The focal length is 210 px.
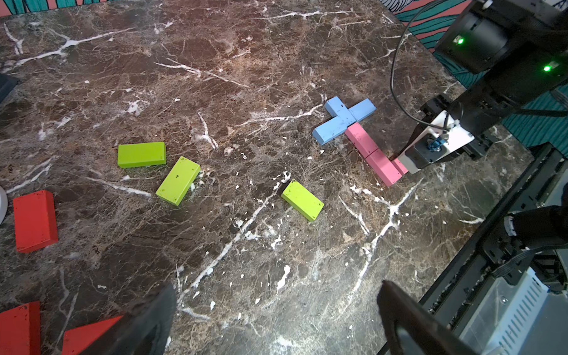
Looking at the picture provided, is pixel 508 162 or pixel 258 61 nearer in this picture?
pixel 258 61

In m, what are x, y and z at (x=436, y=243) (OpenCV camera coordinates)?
(0.253, 0.103, 0.363)

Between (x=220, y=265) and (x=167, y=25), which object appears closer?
(x=220, y=265)

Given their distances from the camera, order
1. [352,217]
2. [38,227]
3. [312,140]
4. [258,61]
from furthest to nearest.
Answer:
1. [258,61]
2. [312,140]
3. [352,217]
4. [38,227]

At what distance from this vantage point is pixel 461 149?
1.015ft

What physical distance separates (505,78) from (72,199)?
0.54 m

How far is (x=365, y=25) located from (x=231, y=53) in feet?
1.25

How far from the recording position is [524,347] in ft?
1.09

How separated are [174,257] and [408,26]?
31.71 inches

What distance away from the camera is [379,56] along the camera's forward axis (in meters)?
0.52

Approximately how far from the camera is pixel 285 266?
0.29 meters

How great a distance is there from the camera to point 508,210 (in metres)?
0.41

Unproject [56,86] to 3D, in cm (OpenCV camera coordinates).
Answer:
(-35.1, -13.1, 30.4)

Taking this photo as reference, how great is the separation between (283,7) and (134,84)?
0.39 meters

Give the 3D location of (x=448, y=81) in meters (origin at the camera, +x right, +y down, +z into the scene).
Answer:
(0.416, -0.229, 0.547)

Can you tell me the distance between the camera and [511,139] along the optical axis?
0.51m

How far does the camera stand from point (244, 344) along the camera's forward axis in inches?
9.83

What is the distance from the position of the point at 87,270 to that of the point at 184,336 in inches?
5.28

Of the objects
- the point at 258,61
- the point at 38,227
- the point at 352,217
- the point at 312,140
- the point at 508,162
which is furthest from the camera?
the point at 508,162

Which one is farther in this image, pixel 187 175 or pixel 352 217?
pixel 352 217

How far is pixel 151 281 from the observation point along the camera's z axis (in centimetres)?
24.8

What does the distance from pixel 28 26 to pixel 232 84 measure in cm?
34.8

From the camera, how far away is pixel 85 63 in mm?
329
